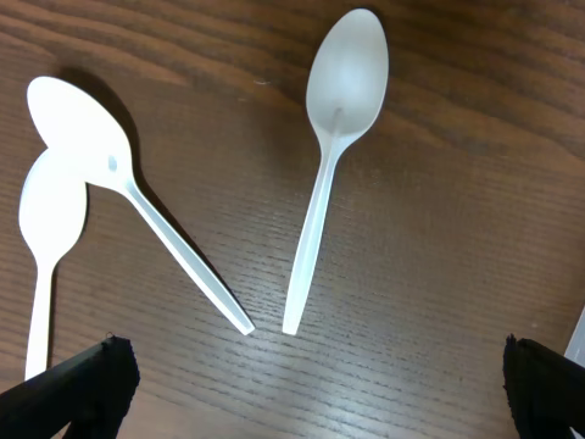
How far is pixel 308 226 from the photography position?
213 millimetres

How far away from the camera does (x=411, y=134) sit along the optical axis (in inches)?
7.87

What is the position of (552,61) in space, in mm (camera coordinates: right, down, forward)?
(129, -78, 187)

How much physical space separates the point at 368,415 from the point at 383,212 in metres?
0.118

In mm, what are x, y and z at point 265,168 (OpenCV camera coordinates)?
(-14, -27, 211)

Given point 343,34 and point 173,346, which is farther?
point 173,346

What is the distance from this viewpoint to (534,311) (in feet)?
0.676

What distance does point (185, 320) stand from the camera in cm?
22.9

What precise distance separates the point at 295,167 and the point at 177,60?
0.271ft

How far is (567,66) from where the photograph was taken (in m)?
0.186

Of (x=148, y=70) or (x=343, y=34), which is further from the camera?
(x=148, y=70)

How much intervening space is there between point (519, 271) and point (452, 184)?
60 millimetres

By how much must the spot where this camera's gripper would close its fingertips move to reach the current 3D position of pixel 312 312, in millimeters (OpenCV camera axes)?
(7, 18, 125)

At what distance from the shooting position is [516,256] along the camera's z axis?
20.3 centimetres

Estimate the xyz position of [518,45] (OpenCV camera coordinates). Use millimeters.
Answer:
(112, -86, 188)

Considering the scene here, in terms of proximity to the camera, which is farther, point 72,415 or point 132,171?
point 132,171

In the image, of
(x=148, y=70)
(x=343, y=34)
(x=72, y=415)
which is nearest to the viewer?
(x=72, y=415)

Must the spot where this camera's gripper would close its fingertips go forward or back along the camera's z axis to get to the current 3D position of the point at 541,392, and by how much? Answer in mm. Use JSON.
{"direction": "back", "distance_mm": 18}

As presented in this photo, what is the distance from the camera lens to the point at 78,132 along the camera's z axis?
0.208m

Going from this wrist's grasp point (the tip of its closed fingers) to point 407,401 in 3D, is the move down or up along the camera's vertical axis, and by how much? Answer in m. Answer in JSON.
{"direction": "down", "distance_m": 0.070}

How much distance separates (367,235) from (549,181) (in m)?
0.097

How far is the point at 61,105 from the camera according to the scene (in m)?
0.205

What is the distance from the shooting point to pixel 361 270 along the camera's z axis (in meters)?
0.214

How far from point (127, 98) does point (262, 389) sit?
178 mm

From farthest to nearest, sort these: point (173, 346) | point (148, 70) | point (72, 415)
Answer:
point (173, 346)
point (148, 70)
point (72, 415)

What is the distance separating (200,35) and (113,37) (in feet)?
0.151

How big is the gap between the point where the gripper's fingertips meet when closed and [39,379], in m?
0.055
